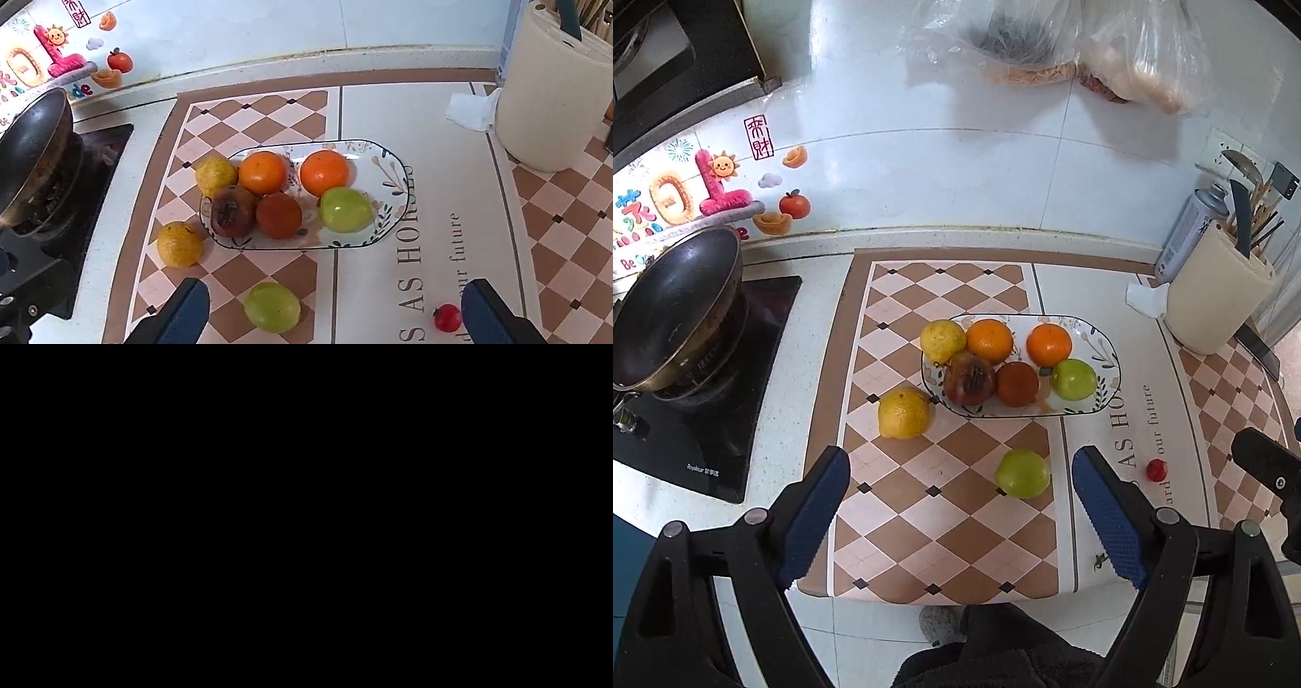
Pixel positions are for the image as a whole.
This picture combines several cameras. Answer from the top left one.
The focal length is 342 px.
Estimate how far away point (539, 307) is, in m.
0.339
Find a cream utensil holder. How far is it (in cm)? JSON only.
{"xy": [557, 111], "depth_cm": 34.6}
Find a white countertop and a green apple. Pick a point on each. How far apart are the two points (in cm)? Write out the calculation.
White countertop: pixel (143, 124), depth ≈ 60.4 cm
Green apple: pixel (273, 307), depth ≈ 34.3 cm
Offset across the image ≈ 41.0 cm
Depth offset = 60.4 − 34.3 = 26.1 cm
Total distance = √(offset across the image² + depth offset²) = √(41.0² + 26.1²) = 48.6 cm
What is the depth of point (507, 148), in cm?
45.2
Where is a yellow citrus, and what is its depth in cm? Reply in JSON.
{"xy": [179, 244], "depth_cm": 38.9}
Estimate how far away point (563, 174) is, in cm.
42.7
